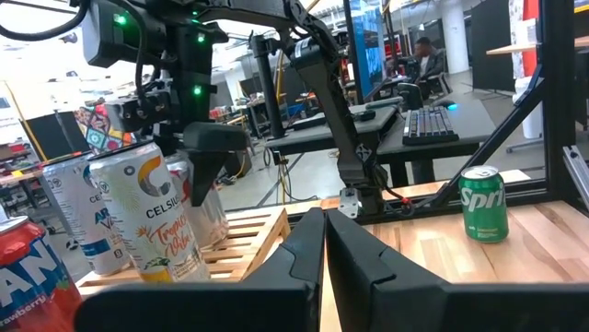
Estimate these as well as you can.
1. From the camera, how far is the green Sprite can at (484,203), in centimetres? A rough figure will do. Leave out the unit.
48
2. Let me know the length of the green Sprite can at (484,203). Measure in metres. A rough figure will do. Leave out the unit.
0.13
